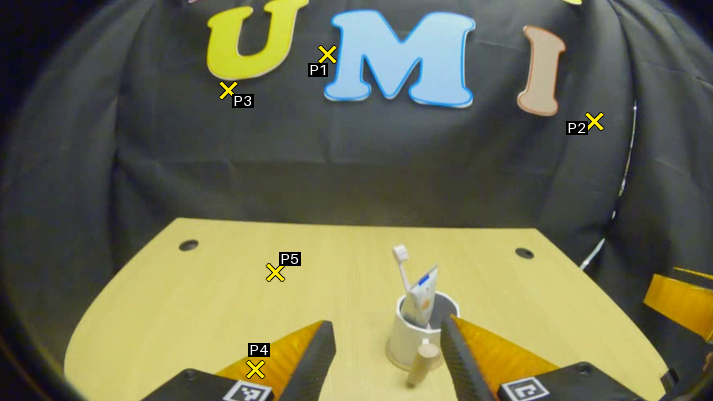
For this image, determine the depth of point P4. Approximately 8.0 cm.
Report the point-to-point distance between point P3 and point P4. Approximately 73.2 cm.
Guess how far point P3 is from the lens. Approximately 59.1 cm.
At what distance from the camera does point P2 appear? Approximately 52.9 cm.
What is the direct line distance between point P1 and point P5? Approximately 59.6 cm.
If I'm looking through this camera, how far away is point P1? Approximately 55.0 cm.
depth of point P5 Approximately 53.4 cm.
